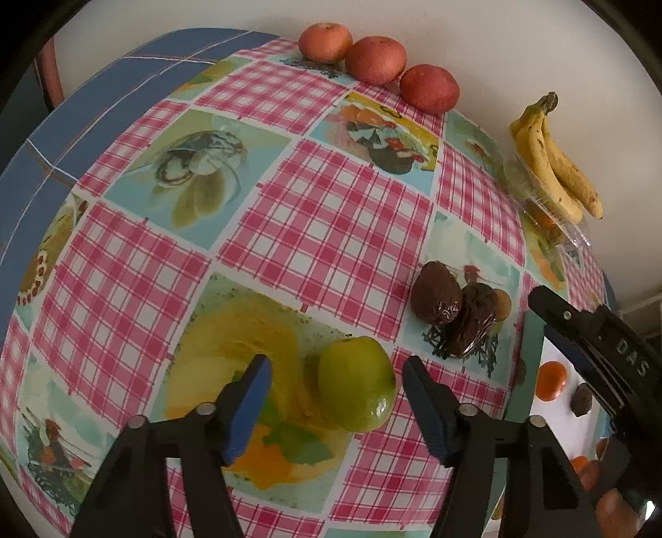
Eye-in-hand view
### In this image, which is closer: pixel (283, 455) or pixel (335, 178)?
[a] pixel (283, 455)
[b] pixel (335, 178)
a

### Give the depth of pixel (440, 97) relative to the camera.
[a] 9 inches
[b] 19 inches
a

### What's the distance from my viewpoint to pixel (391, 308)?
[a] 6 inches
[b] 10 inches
a

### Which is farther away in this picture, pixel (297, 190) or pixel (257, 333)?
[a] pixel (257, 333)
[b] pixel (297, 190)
b

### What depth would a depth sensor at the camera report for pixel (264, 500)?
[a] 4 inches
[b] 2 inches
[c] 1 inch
a

